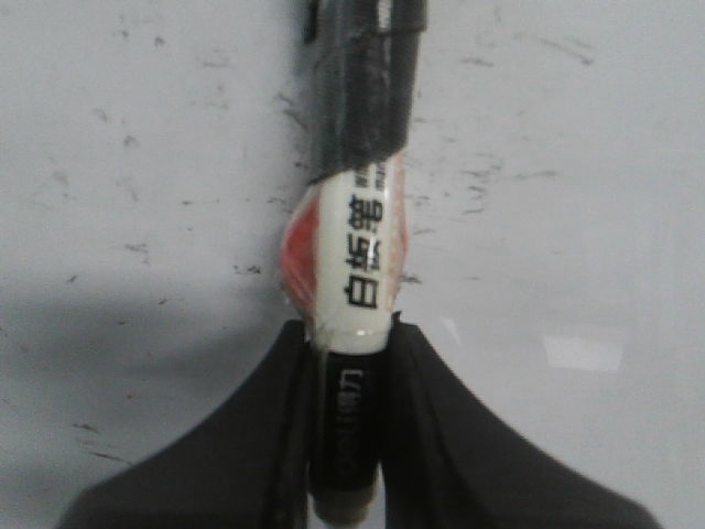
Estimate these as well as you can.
Q: Estimate how far from the lens the surface at (226, 143) is.
[A] 516mm
[B] 1051mm
[C] 124mm
[D] 253mm
A: C
Q: Estimate how far from the lens the surface at (242, 209) is.
[A] 1111mm
[B] 268mm
[C] 132mm
[D] 546mm
A: C
Q: Estimate how far from the lens the surface at (170, 336) is.
[A] 93mm
[B] 396mm
[C] 150mm
[D] 244mm
A: C
Q: Estimate how far from the lens the surface at (294, 485) is.
[A] 78mm
[B] 125mm
A: A
Q: Estimate how far from the lens the surface at (581, 143) is.
[A] 67mm
[B] 20mm
[C] 37mm
[D] 122mm
A: D
Q: Estimate how far from the lens the surface at (410, 431) is.
[A] 592mm
[B] 87mm
[C] 165mm
[D] 313mm
A: B
Q: Report the depth value at the surface at (614, 281).
[A] 293mm
[B] 138mm
[C] 65mm
A: B
Q: The surface at (294, 485) is how far from the surface at (242, 209)?
[A] 274mm
[B] 71mm
[C] 139mm
[D] 539mm
A: B
